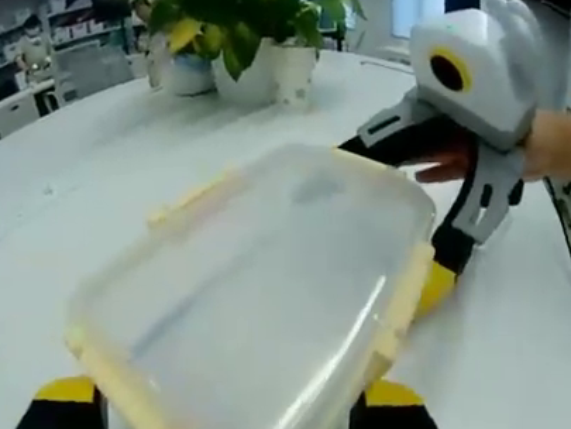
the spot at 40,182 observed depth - 31 centimetres
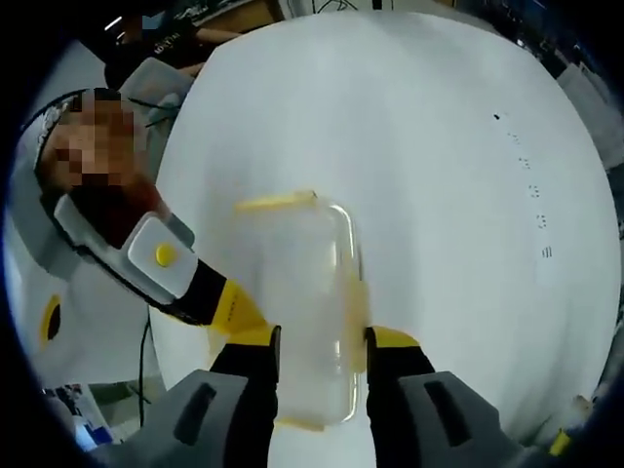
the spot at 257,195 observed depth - 23 centimetres
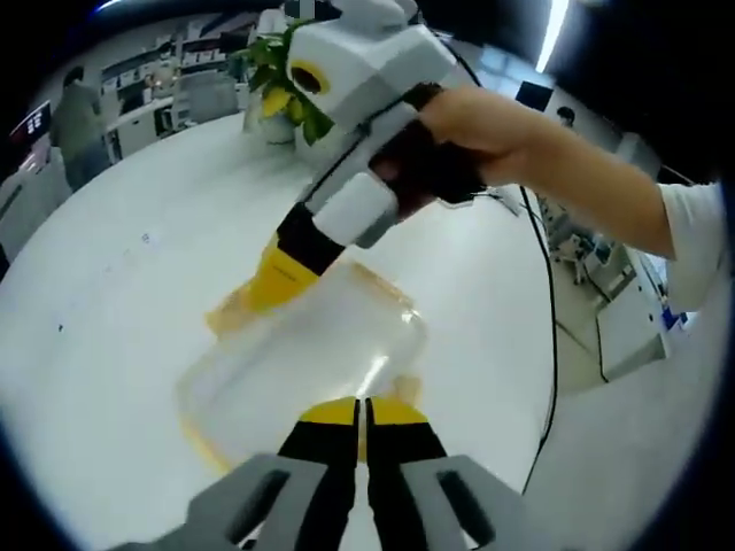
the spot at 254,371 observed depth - 19 centimetres
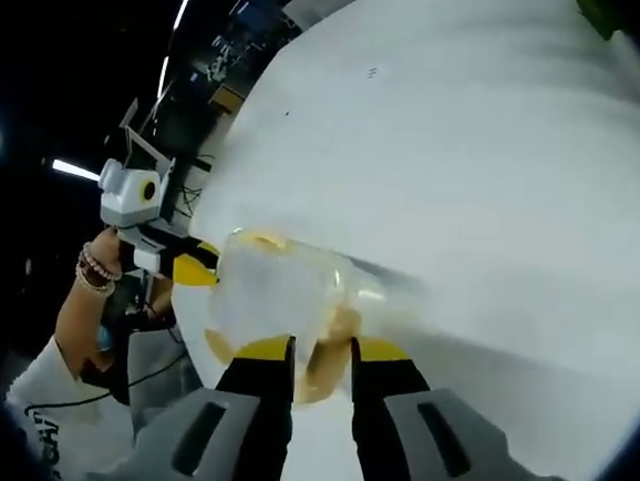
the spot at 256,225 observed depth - 38 centimetres
